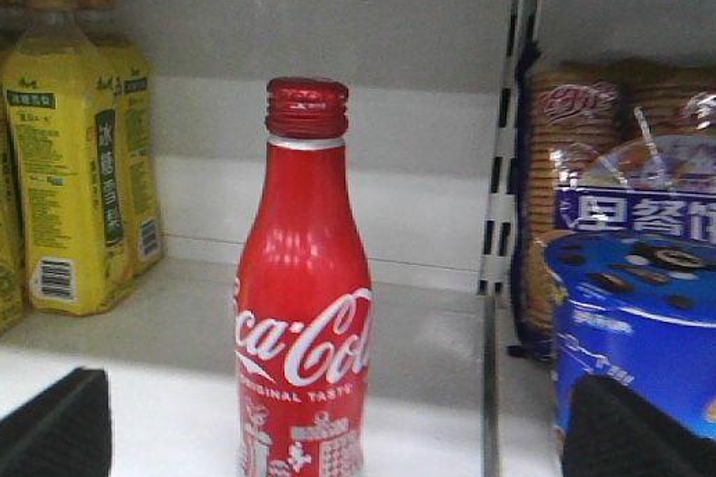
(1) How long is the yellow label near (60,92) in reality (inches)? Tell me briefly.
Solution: Best guess, 6.6 in.
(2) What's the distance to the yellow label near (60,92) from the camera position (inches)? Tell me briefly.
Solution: Somewhere near 16.3 in.
